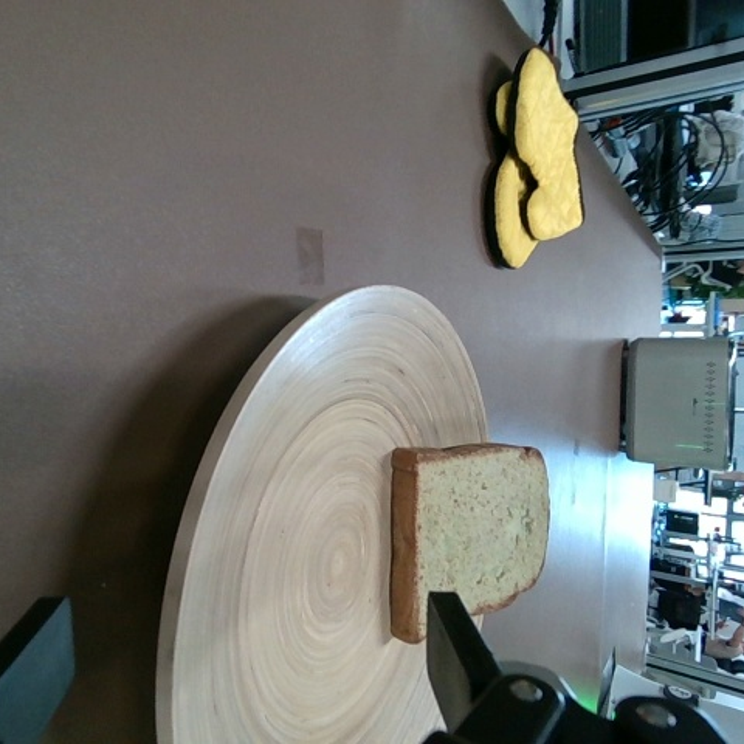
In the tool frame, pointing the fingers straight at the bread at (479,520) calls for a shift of 13.3 cm right and 4.9 cm down.
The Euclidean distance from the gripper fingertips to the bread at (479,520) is 26.2 cm.
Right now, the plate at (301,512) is 13.2 cm from the gripper tips.
